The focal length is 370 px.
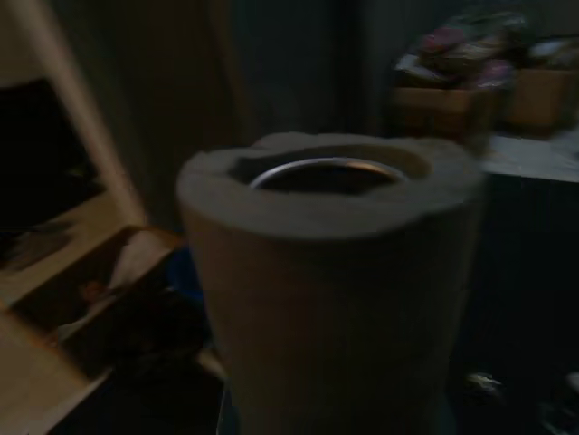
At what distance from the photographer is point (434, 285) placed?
0.066 m

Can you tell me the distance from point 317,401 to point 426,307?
0.028 metres

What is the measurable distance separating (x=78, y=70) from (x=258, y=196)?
1.117 meters

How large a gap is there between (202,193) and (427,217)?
4.4cm

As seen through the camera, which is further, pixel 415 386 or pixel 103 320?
pixel 103 320

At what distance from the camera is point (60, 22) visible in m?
0.905

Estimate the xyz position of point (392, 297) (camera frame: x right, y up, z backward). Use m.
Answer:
(0.018, -0.015, -0.064)

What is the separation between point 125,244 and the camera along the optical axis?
111.5 cm

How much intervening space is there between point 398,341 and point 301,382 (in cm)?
2.0

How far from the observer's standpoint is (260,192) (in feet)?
0.241

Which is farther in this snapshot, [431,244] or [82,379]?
[82,379]

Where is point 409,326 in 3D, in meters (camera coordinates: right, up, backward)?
(0.022, -0.021, -0.067)

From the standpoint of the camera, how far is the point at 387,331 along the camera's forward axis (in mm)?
65

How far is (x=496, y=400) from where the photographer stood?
65.8 centimetres

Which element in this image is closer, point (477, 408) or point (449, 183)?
point (449, 183)

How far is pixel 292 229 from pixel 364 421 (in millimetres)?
42

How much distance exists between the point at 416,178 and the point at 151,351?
2.976 ft

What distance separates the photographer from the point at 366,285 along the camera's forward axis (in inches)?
2.45

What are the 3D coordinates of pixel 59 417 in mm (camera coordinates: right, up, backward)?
(-507, -447, -801)

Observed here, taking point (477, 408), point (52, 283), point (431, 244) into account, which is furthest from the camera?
point (52, 283)

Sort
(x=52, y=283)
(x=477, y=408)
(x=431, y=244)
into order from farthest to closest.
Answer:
(x=52, y=283) → (x=477, y=408) → (x=431, y=244)

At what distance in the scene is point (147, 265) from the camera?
1.037 m

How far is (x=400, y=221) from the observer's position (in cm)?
6.0
